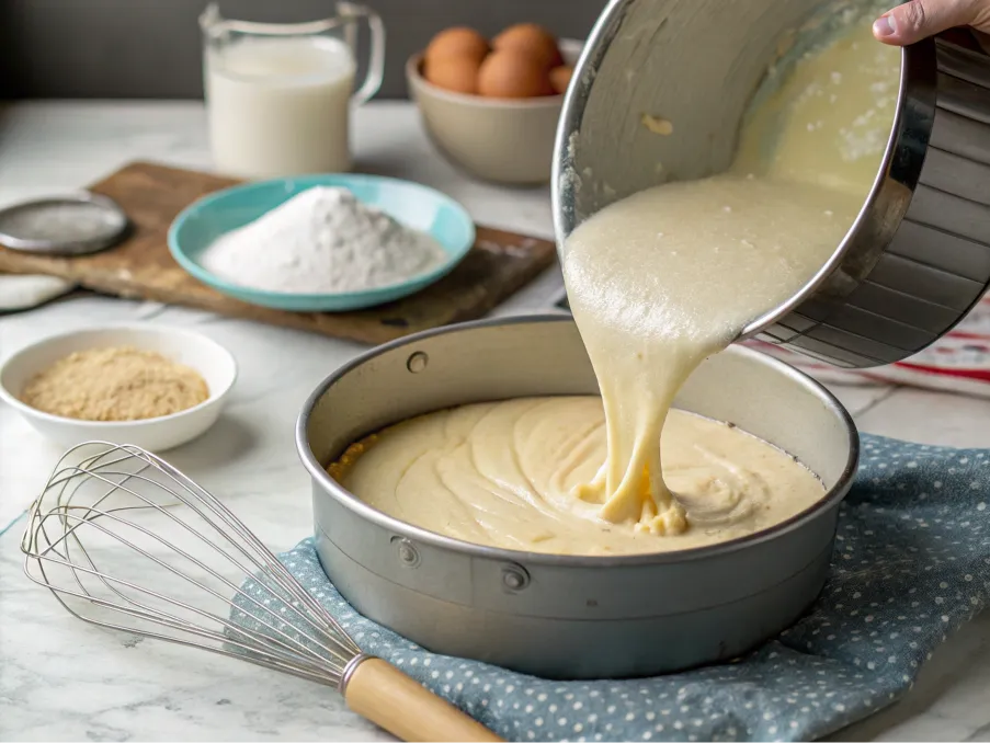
From the brown egg @ x=513, y=76 to the whisk wire loop @ x=175, y=555 it is 19.5 in.
The distance separating the teal rimmed bowl @ x=281, y=191 and the round cake pan @ x=568, y=587 is roughly 21.5 in.
From the lens, the whisk wire loop is about 38.6 in away.
Between the brown egg @ x=513, y=76 and the point at x=743, y=415, the object deeper in the scene is the brown egg @ x=513, y=76.
